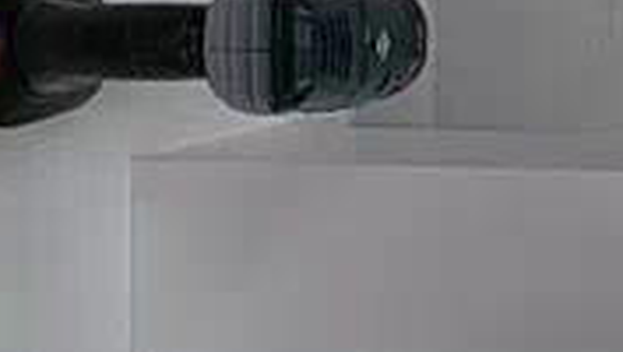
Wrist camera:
- depth to point (410, 72) (centimeters): 28.6
- distance camera to point (385, 65) (centimeters): 26.6
- distance between point (385, 65) and point (494, 269) (centimeters): 18.2
- point (174, 86) depth from viewpoint (centimeters): 50.0
- point (360, 184) distance to camera (centimeters): 42.0
- camera range to point (469, 297) (centimeters): 41.2
- point (494, 269) range from camera (centimeters): 40.6
- point (174, 86)–point (536, 156) distance (centimeters): 23.5
